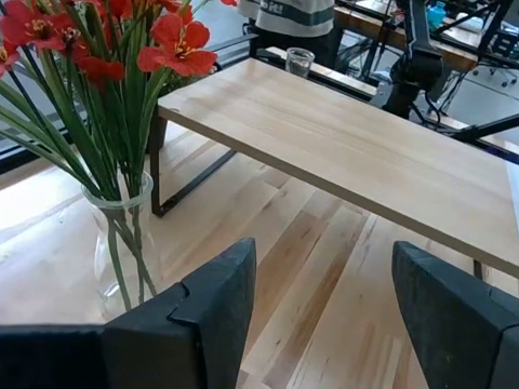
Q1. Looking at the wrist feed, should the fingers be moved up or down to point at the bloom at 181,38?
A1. up

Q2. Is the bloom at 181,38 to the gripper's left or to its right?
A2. left

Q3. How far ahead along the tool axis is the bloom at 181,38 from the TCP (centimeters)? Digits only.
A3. 8.8

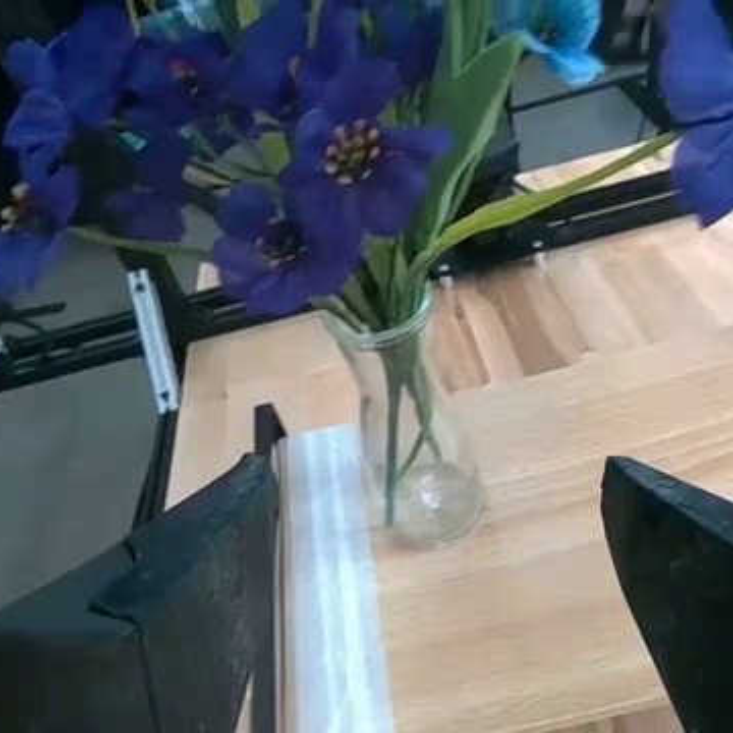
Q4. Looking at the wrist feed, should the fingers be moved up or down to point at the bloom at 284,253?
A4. up

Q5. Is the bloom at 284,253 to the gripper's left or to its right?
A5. left

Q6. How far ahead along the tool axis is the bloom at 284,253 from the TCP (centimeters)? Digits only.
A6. 5.8

